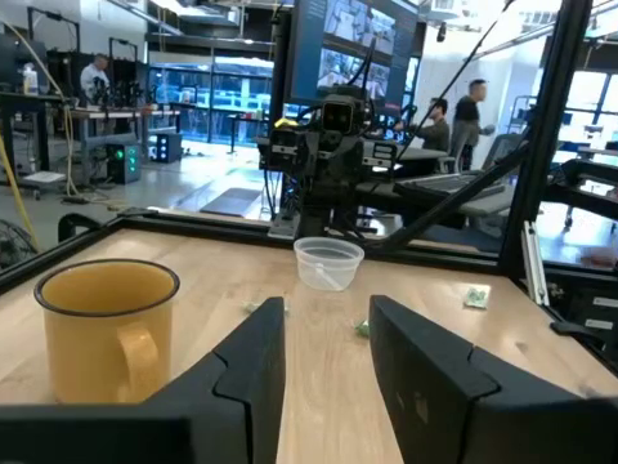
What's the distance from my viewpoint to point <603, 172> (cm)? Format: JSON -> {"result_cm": 84.4}
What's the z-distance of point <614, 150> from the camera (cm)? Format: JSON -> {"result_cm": 411.2}
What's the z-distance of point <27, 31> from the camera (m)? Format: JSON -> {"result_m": 4.509}
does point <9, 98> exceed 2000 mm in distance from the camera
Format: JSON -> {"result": true}
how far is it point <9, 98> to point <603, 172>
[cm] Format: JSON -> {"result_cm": 499.4}
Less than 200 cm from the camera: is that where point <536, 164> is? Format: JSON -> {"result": true}
